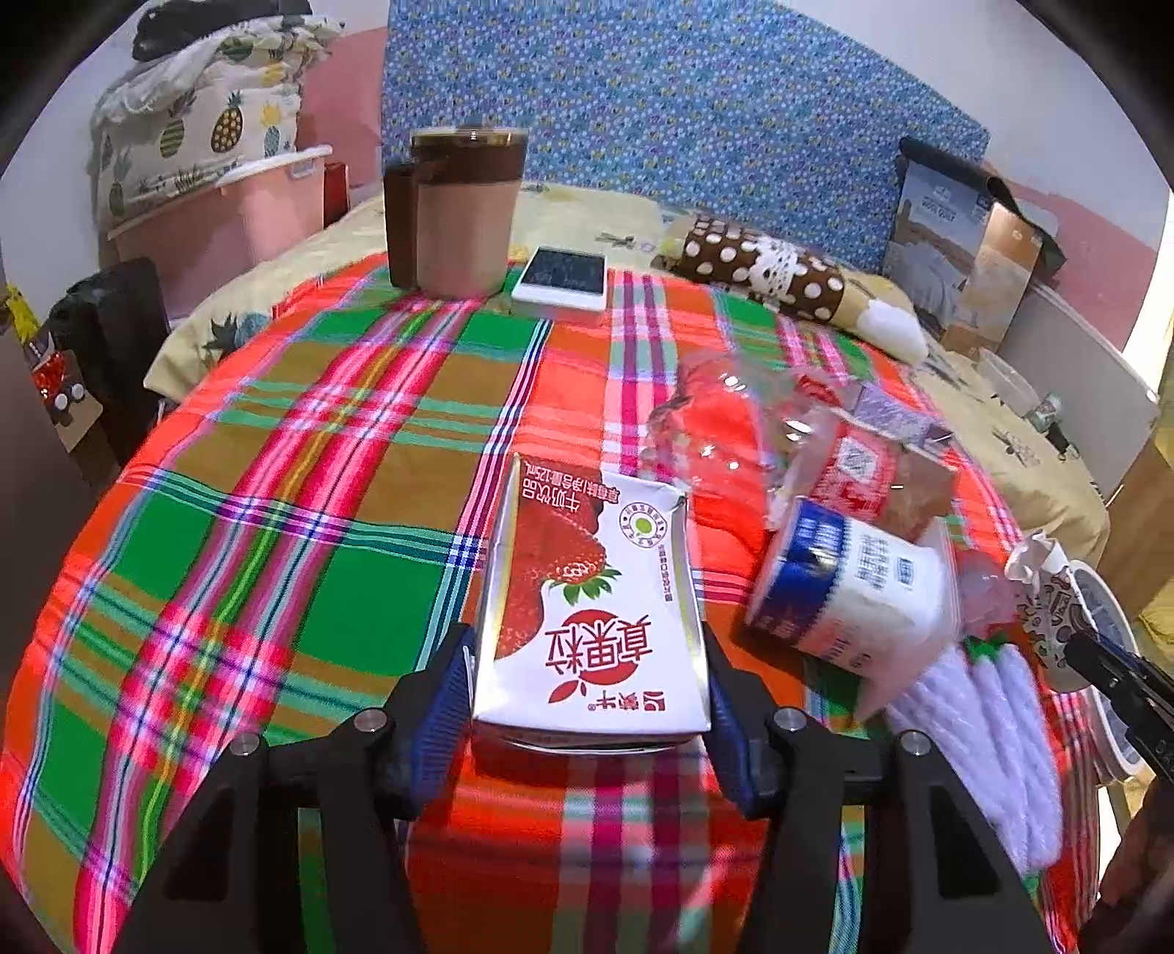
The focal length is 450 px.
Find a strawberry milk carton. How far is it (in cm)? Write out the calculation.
Position in the image: (588, 602)
Edges: (482, 589), (696, 603)
Size in the image = sqrt((696 - 482)**2 + (603 - 589)**2) = 214 px
Physical size ~ 5.1 cm
Distance from the camera = focal length * physical size / size in the image = 450 * 5.1 / 214 = 10.7 cm
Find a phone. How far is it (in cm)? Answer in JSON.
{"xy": [562, 276], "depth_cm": 33.0}
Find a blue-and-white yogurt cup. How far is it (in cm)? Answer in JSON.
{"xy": [852, 588], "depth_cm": 11.8}
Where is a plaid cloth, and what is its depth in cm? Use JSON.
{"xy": [294, 514], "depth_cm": 15.6}
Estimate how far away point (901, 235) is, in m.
0.944
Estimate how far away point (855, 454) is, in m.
0.151
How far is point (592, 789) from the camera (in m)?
0.114
